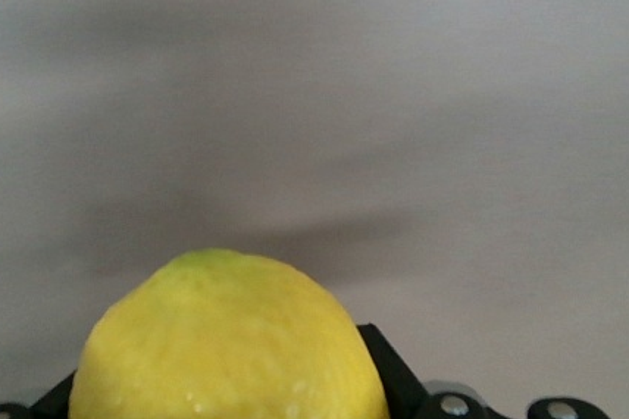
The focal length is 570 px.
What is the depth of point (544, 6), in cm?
19.3
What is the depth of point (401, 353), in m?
0.235
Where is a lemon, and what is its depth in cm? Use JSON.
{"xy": [228, 372], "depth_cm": 10.2}
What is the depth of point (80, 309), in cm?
23.3
